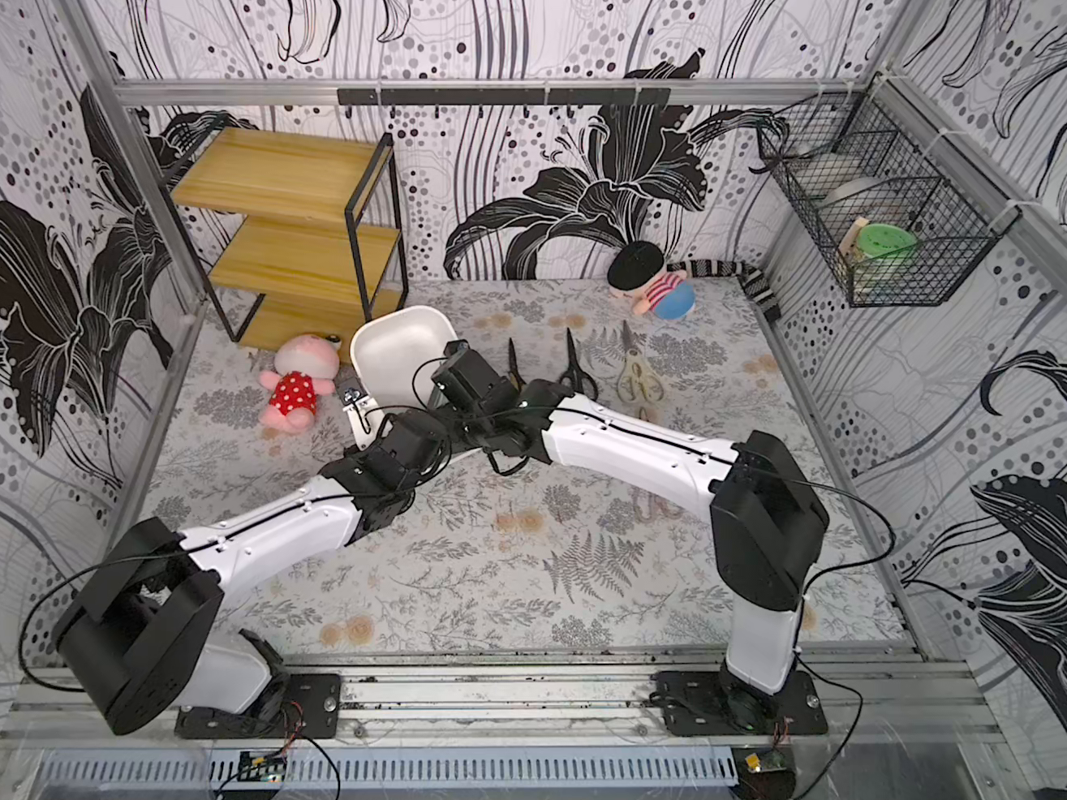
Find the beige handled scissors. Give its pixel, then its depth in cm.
(634, 382), 106.7 cm
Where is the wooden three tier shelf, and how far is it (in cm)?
(286, 237), 106.8 cm
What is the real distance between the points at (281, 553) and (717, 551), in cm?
37.7
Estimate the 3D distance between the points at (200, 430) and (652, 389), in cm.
80.0
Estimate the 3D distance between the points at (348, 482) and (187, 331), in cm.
76.7
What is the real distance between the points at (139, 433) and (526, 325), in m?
0.743
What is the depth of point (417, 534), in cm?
90.2
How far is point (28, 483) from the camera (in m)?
0.791
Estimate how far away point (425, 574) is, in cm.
86.4
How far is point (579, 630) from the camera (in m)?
0.813
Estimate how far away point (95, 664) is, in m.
0.435
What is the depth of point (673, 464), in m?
0.518
